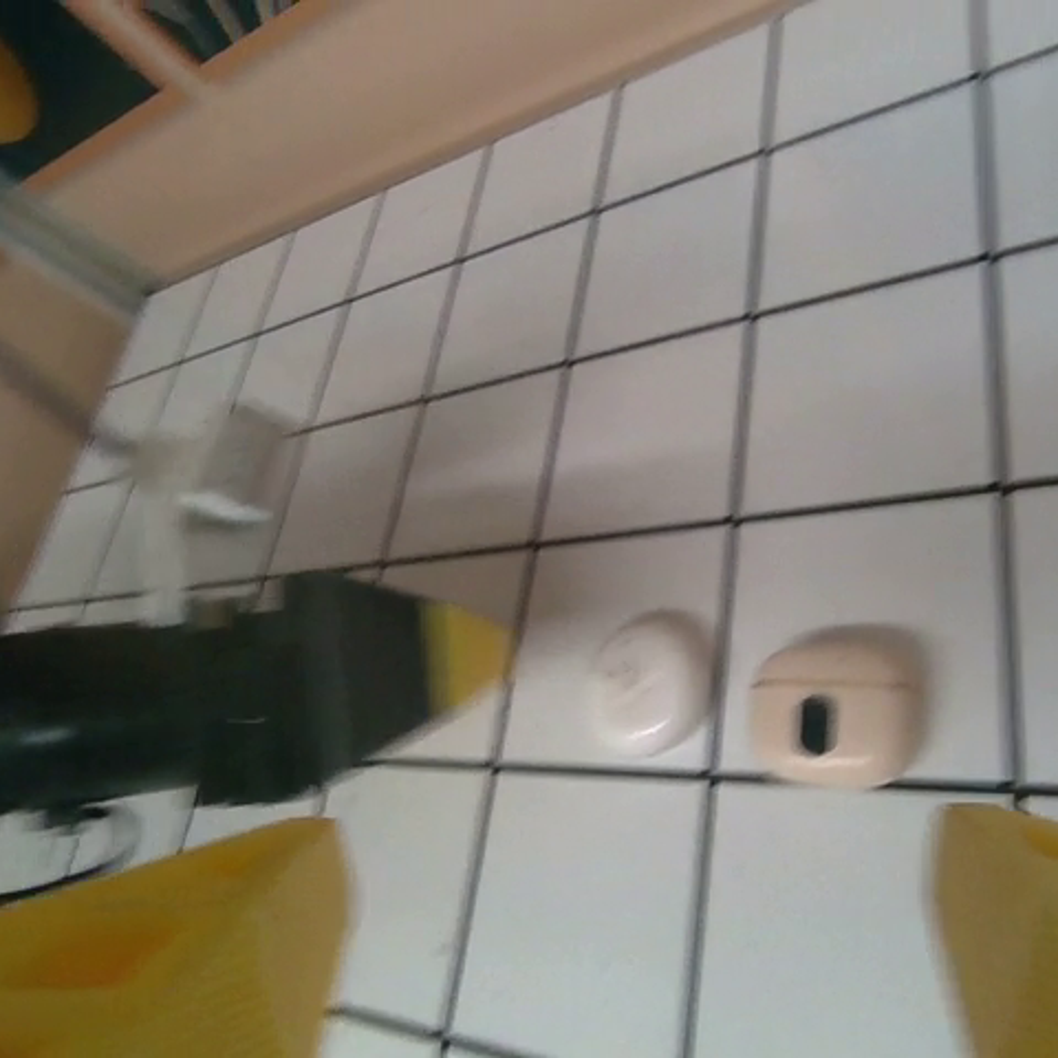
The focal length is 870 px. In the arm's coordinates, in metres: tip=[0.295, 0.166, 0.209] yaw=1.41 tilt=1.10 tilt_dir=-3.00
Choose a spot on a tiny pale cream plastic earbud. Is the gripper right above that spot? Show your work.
Tiny pale cream plastic earbud: at (834, 699)
Going straight down, the gripper lands at: (1008, 985)
Error right in the image ~ -0.028 m
Error up in the image ~ 0.080 m
Image right, in the arm's axes = (cos(yaw), sin(yaw)) = (cos(1.41), sin(1.41)) = (0.160, 0.987)
Image up, in the arm's axes = (-sin(yaw), cos(yaw)) = (-0.987, 0.160)
Move = error right * image right + error up * image up = -0.028 * (0.160, 0.987) + 0.080 * (-0.987, 0.160) = (-0.083, -0.015) m
New position = tip + move = (0.295, 0.166) + (-0.083, -0.015) = (0.212, 0.151) m
Distance to move = sqrt((-0.083)**2 + (-0.015)**2) = 0.084 m
Lined up (within 0.02 m)? 0.084 >= 0.02, so no
